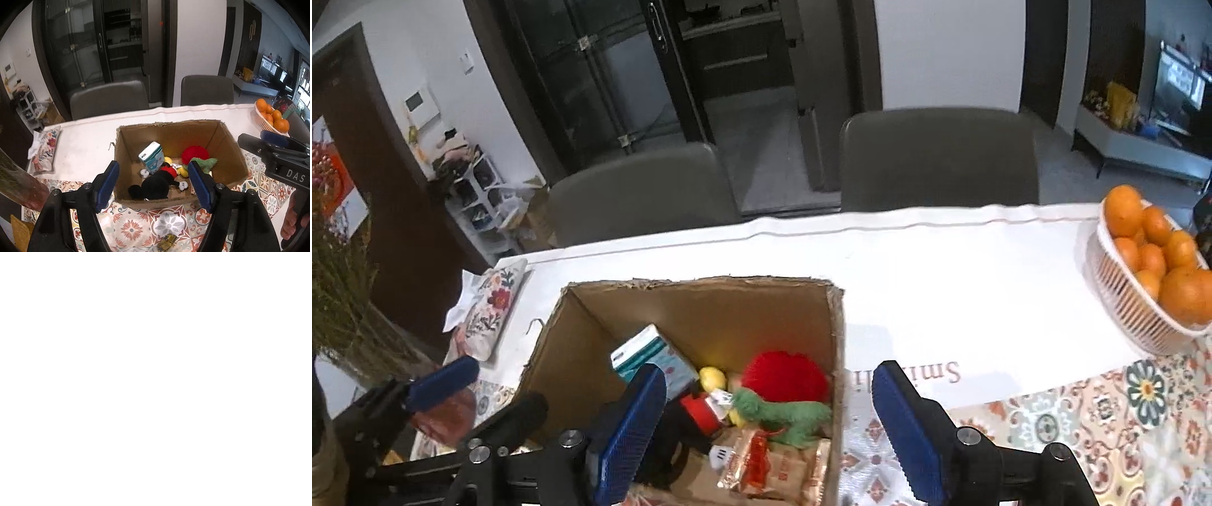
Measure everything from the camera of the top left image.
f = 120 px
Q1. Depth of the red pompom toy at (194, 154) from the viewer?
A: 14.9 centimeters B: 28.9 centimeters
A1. B: 28.9 centimeters

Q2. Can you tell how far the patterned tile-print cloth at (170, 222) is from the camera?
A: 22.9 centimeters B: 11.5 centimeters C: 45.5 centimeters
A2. A: 22.9 centimeters

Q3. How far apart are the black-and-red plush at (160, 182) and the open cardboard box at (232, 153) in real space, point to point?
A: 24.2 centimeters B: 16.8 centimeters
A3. B: 16.8 centimeters

